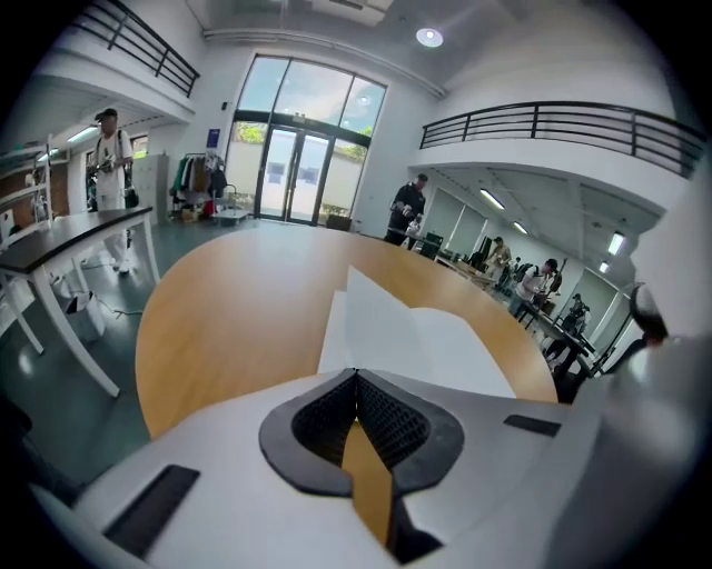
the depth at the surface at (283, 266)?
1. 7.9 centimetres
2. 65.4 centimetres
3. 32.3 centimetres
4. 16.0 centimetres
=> 3
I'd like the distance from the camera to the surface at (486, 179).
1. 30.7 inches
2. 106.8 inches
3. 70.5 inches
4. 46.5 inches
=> 2
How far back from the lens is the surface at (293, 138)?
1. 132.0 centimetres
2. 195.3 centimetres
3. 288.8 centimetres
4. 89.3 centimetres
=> 3
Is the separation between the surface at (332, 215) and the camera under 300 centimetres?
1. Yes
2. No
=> 2
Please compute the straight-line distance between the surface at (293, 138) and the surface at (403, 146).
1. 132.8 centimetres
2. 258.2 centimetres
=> 2
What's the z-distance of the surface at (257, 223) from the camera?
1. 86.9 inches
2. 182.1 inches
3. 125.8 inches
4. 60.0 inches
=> 3
